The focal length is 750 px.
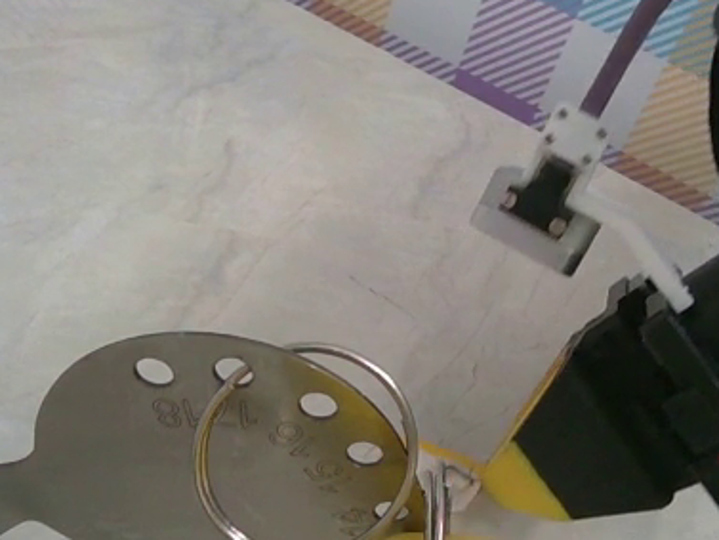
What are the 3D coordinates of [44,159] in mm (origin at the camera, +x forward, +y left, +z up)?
(425, 170, 60)

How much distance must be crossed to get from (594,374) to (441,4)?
55.1 cm

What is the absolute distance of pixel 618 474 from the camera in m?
0.245

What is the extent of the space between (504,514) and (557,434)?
3.01 inches

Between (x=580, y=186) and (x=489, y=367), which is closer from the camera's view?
(x=580, y=186)

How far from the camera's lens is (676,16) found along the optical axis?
23.92 inches

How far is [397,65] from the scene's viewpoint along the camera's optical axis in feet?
2.150

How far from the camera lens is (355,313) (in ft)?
1.271

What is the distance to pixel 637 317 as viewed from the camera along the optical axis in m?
0.247

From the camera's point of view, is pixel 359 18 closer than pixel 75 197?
No

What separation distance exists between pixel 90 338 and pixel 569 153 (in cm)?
21.6

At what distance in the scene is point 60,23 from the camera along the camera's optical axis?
0.555 meters

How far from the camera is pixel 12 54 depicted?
0.503 meters

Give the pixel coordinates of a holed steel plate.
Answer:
[60, 497]

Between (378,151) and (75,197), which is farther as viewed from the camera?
(378,151)

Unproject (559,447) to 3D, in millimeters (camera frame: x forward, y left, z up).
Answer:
(251, -69, -61)

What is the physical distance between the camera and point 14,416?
0.293 metres

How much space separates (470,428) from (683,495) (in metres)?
0.108
